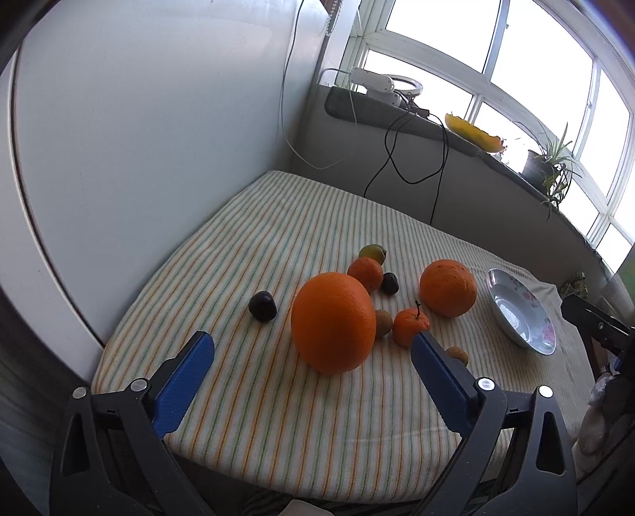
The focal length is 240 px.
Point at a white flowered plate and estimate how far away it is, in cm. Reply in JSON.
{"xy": [512, 296], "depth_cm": 31.8}
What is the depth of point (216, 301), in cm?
20.5
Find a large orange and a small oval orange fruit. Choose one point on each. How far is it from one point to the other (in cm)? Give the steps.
Large orange: pixel (331, 312), depth ~ 15.7 cm
Small oval orange fruit: pixel (411, 321), depth ~ 20.7 cm
Difference across the image ~ 8.1 cm
Depth difference = 20.7 - 15.7 = 5.0 cm
Distance = sqrt(difference across the image**2 + depth difference**2) = sqrt(8.1**2 + 5.0**2) = 9.5 cm
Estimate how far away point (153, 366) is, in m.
0.145
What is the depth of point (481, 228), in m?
0.613
